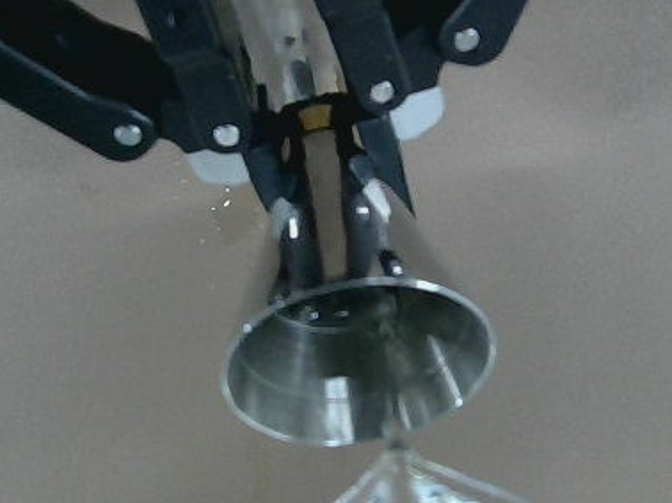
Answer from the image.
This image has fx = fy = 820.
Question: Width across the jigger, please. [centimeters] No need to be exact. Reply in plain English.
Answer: Just about 5 centimeters.

